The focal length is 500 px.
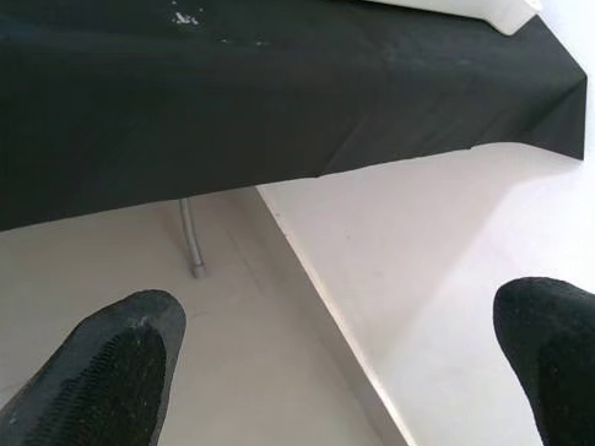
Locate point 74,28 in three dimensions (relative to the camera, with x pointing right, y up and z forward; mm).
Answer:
(-91, 79, 206)

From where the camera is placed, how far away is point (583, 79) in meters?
0.567

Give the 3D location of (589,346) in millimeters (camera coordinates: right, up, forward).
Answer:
(44, -19, 72)

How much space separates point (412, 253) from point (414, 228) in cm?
4.2

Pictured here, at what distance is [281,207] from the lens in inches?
39.10

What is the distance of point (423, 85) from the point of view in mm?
381

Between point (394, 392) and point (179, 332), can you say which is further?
point (394, 392)

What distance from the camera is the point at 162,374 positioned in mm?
86

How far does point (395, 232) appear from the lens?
82.7 centimetres

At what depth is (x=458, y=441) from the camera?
837 mm

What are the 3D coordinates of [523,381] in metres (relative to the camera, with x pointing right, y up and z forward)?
(0.041, -0.029, 0.087)

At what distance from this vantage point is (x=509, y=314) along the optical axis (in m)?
0.094

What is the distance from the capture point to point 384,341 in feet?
2.938

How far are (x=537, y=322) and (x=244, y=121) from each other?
239 mm

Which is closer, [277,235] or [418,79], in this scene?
[418,79]

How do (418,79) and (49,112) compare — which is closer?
(49,112)

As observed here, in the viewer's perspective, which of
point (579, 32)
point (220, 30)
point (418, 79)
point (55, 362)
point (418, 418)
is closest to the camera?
point (55, 362)

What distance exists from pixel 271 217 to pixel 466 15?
0.617 meters

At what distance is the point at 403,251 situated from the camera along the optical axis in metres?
0.825

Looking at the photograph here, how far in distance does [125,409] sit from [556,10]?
0.666m

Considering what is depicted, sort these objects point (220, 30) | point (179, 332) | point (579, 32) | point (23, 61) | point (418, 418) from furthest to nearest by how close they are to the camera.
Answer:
point (418, 418) > point (579, 32) > point (220, 30) > point (23, 61) > point (179, 332)

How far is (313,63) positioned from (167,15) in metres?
0.089

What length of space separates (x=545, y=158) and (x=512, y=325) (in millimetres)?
615
